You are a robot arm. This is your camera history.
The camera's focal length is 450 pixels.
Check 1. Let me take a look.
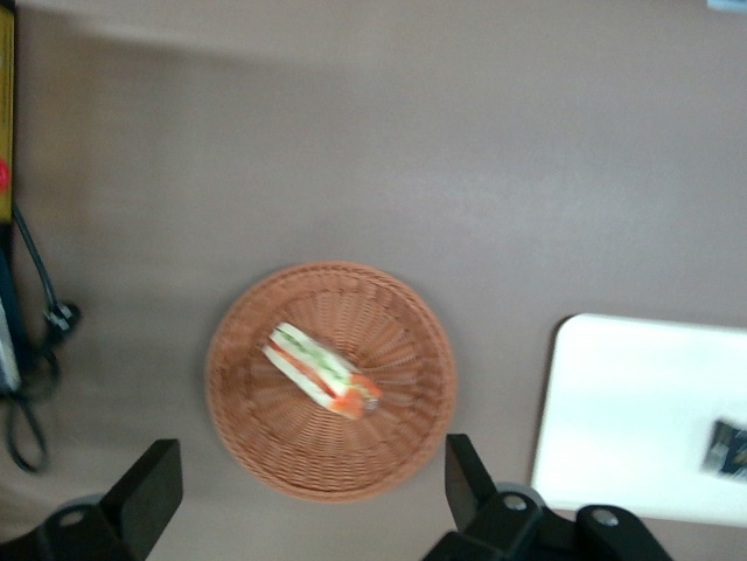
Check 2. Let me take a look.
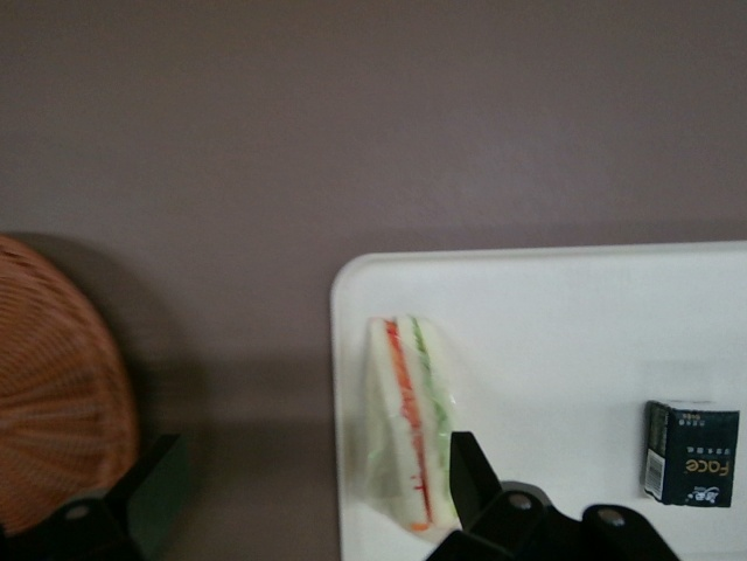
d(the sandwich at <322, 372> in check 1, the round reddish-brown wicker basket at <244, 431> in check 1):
6 inches
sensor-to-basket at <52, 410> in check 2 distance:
13 inches
